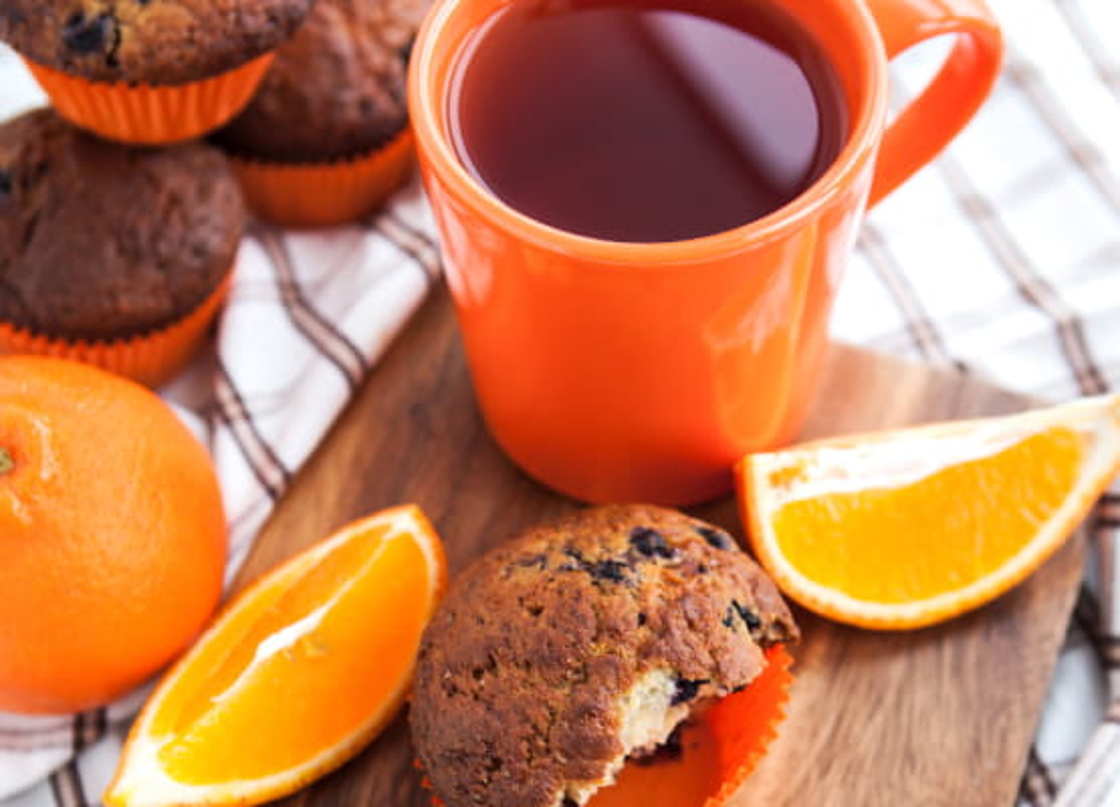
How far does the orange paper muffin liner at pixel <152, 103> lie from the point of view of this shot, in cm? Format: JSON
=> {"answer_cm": 47}
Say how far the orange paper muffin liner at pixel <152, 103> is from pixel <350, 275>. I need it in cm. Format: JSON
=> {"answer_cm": 7}
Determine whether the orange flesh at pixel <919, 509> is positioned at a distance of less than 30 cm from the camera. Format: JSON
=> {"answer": false}
